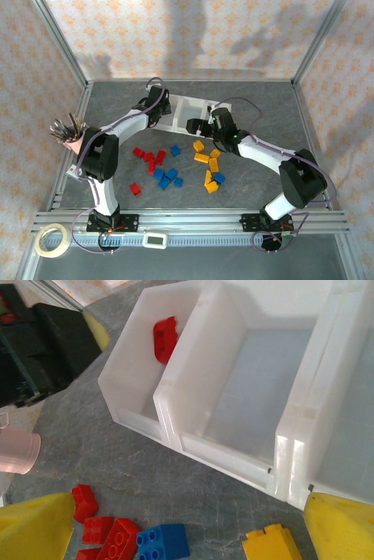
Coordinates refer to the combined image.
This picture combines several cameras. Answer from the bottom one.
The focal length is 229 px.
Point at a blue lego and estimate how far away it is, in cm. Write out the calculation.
Location: (164, 544)
Endpoints: (136, 541), (187, 541)
Apparent span = 187 − 136 = 51 px
Actual span ≈ 5.0 cm
Depth = focal length × actual span ÷ apparent span = 229 × 5.0 ÷ 51 = 22.5 cm
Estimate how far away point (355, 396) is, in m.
0.191
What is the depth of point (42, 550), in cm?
7.4
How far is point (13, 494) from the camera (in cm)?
48.5
